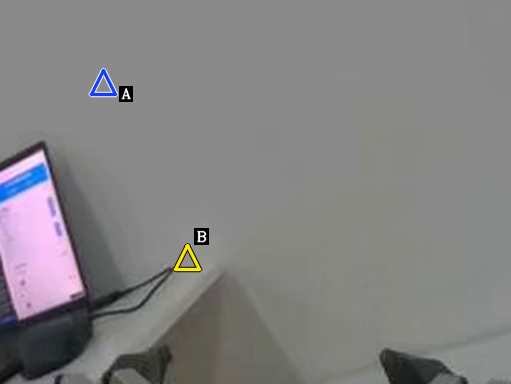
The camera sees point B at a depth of 76.1 centimetres.
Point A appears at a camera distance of 74.9 centimetres.
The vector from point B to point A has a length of 26.5 centimetres.
